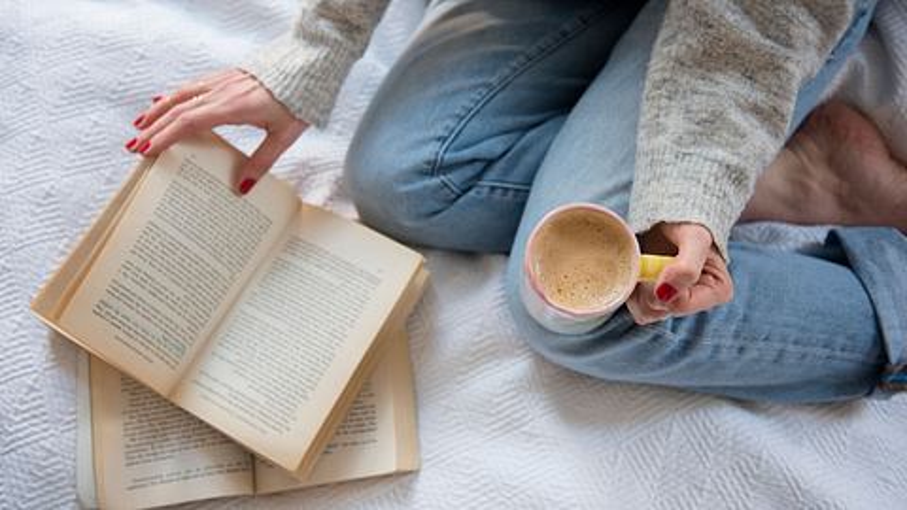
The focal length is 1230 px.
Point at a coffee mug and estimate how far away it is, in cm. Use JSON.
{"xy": [582, 267], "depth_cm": 79.7}
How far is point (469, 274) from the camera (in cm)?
97.3
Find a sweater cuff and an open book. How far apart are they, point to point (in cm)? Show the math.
Sweater cuff: at (688, 193), depth ≈ 79.4 cm
Open book: at (233, 301), depth ≈ 89.5 cm
Difference across the image ≈ 32.1 cm
Depth difference = 89.5 − 79.4 = 10.1 cm
Total distance = √(difference across the image² + depth difference²) = √(32.1² + 10.1²) = 33.7 cm
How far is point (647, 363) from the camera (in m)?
0.874
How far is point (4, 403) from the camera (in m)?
0.869
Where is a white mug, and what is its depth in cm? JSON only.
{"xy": [622, 267], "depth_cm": 78.4}
